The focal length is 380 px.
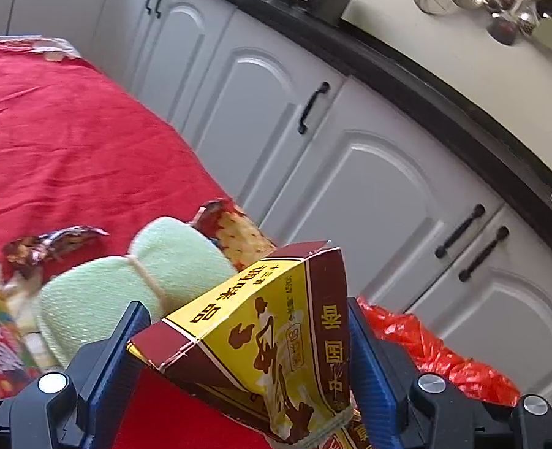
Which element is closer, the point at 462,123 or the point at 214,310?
the point at 214,310

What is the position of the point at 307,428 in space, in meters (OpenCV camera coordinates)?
(0.010, 0.060, 0.100)

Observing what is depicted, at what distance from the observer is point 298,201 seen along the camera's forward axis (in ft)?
2.84

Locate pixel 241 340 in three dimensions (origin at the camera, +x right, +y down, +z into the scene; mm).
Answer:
(-8, 27, 84)

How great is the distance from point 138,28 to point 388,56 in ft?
2.97

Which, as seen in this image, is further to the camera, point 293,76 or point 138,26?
point 138,26

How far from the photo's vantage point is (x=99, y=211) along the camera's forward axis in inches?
11.90

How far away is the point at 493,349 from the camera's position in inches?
23.78

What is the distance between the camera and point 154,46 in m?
1.14

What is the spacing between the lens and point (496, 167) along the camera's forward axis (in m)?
0.55

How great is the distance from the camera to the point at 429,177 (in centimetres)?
65.5

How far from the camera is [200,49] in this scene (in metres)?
1.00

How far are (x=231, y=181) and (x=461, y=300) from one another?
0.64 m

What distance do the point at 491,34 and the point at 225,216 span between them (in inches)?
44.05

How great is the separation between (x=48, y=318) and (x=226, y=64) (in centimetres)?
88.8

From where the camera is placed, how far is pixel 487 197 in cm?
58.6

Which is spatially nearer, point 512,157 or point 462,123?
point 462,123

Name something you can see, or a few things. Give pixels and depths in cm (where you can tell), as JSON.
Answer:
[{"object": "black countertop", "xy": [472, 124]}, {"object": "crushed yellow-and-maroon carton", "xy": [269, 327], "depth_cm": 9.1}]
